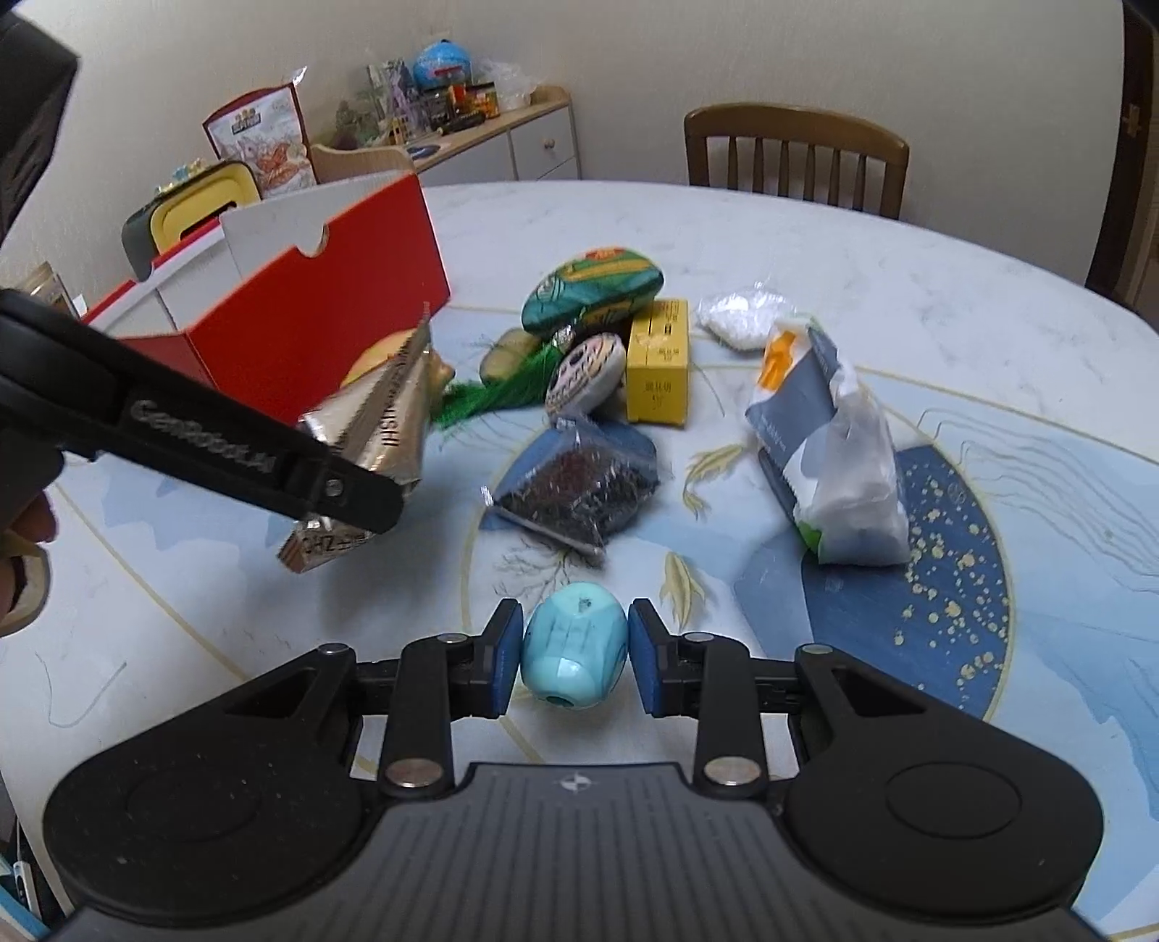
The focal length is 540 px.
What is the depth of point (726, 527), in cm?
23.4
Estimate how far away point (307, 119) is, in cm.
70.9
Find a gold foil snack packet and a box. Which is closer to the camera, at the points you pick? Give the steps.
Gold foil snack packet: pixel (376, 420), depth ≈ 14.8 cm
Box: pixel (658, 341), depth ≈ 27.5 cm
Compare the depths: 14.8 < 27.5
Answer: gold foil snack packet
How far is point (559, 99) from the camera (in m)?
1.021
